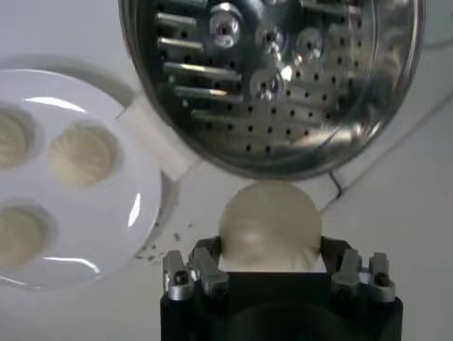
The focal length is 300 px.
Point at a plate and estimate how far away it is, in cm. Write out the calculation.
Pixel: (100, 216)
Opposite edges: (59, 74), (59, 287)
Apparent size = 287 − 74 = 213 px
Physical size ≈ 31.7 cm
Depth = focal length × physical size / apparent size = 300 × 31.7 / 213 = 44.6 cm
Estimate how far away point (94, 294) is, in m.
0.502
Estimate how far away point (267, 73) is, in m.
0.350
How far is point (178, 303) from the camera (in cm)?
13.8
